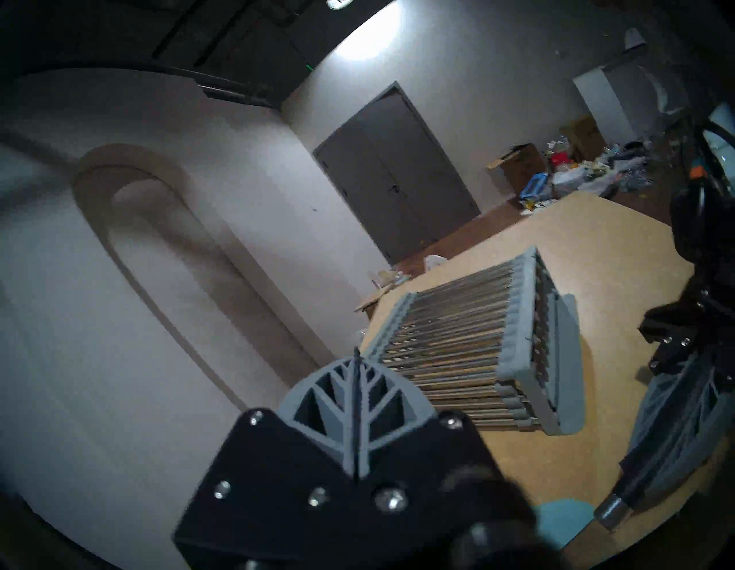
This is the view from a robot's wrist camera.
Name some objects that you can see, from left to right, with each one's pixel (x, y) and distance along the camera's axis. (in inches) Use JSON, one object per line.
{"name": "gray double door", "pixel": [404, 191], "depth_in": 155.0}
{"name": "white plastic bag", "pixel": [431, 261], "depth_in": 73.8}
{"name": "gray rack with rods", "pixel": [498, 345], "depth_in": 9.8}
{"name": "brown cardboard box", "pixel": [518, 166], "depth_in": 113.1}
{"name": "brown cardboard box", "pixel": [583, 134], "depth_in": 98.3}

